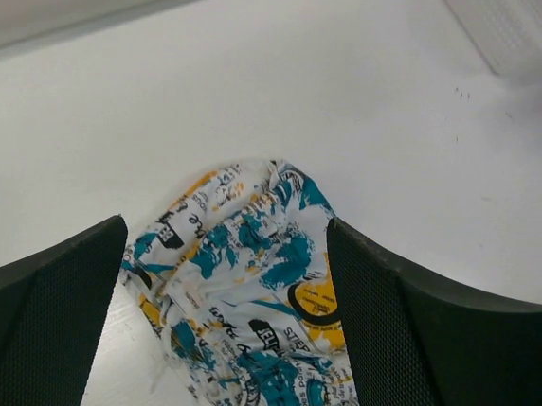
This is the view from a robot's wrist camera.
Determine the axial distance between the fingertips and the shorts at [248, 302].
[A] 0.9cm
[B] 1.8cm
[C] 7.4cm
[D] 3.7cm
[C] 7.4cm
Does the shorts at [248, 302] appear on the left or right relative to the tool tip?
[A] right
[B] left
[A] right
